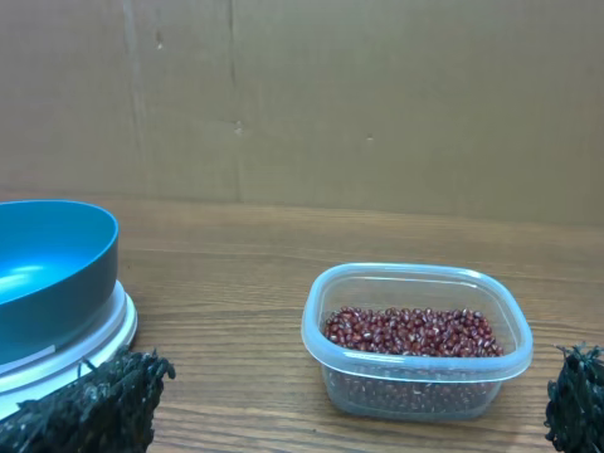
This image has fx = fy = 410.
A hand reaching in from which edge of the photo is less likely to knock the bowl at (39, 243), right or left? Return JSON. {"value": "right"}
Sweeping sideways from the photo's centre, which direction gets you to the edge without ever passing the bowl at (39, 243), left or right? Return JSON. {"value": "right"}
